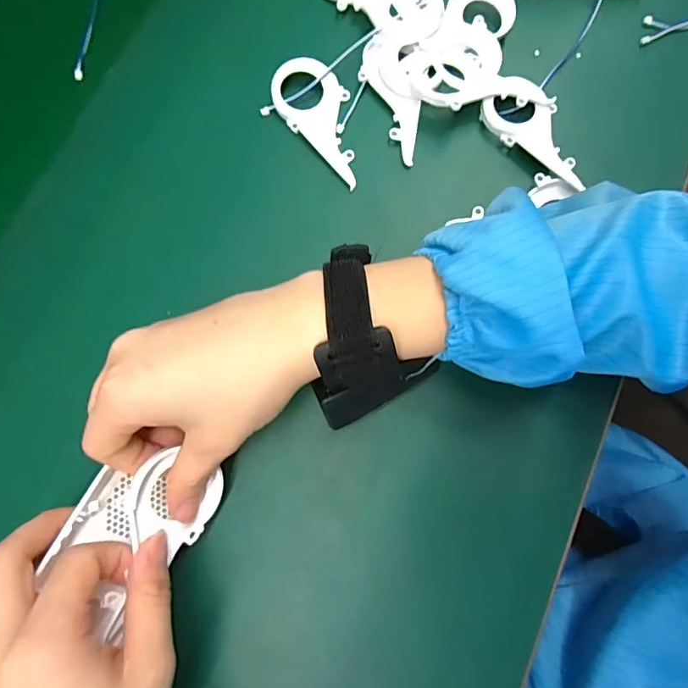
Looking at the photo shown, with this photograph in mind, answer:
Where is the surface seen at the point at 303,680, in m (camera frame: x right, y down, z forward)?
(-0.021, 0.182, 0.271)

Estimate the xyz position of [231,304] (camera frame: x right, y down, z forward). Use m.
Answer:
(-0.051, -0.019, 0.229)

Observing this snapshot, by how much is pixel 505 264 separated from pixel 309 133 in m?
0.18

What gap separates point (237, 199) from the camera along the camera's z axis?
0.32 m

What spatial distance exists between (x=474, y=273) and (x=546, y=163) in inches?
5.65

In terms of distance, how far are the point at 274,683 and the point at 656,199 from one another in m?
0.32

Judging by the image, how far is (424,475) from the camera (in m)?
0.29

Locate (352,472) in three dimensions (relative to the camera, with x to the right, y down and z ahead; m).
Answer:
(0.006, 0.076, 0.288)

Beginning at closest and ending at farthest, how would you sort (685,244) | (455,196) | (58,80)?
(685,244) → (455,196) → (58,80)

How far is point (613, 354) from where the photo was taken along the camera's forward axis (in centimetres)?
22.6

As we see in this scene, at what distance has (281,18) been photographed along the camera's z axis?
13.31 inches

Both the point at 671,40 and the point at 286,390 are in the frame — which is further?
the point at 671,40

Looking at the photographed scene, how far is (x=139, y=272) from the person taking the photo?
0.31 m

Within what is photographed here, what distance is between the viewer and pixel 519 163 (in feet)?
0.99

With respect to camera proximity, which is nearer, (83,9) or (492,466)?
(492,466)

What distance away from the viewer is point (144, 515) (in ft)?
0.81

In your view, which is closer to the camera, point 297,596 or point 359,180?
point 297,596

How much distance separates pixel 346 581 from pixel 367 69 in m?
0.32

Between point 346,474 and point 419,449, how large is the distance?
0.151ft

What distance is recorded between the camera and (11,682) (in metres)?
0.20

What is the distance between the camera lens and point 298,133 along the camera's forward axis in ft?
1.04

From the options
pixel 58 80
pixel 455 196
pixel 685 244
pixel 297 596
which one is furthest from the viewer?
pixel 58 80
